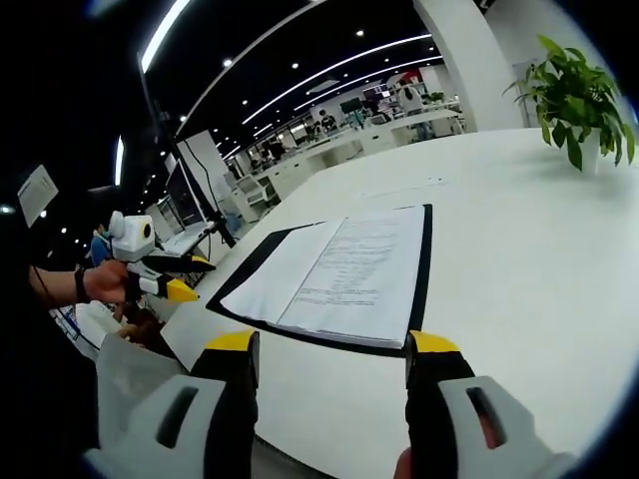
Question: The point at (224, 377) is it farther from camera than the point at (243, 194)? Return a boolean.
Answer: False

Question: Guess how far the point at (420, 74) is from the lens. In cm, please.
Answer: ~476.5 cm.

Question: which is deeper the point at (243, 308) or the point at (307, 240)
Answer: The point at (307, 240).

